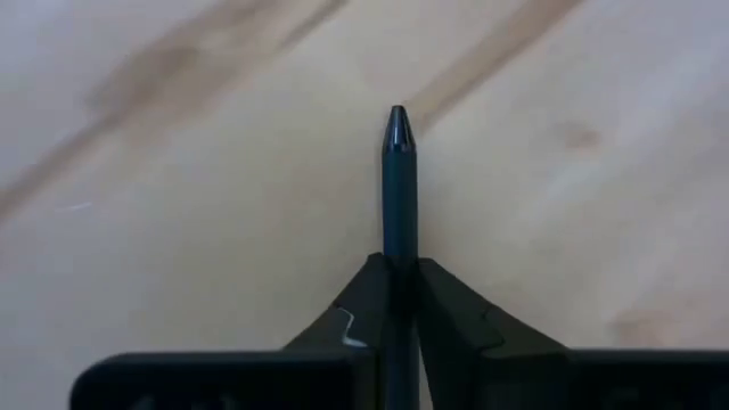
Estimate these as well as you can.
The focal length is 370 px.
Prompt: Say the depth of the dark pen at [398, 183].
Response: 90 mm

Prompt: The surface at [469, 141] — depth?
Response: 92 mm

Prompt: Where along the depth axis is the surface at [187, 155], counting from the camera?
Response: 86 mm

Prompt: What distance is the surface at [496, 75] from the camera at?
Response: 90 mm

Prompt: Report the point-to-point distance between the dark pen at [398, 183] and the surface at [109, 204].
Response: 68 mm

Prompt: Tell me how far into the scene the surface at [229, 179] sits, measured from the camera.
Response: 87 mm

Prompt: How far does the camera sit from the surface at [230, 205]?
Response: 88 mm

Prompt: Compute the depth of the surface at [109, 204] in camera coordinates.
Response: 86 mm

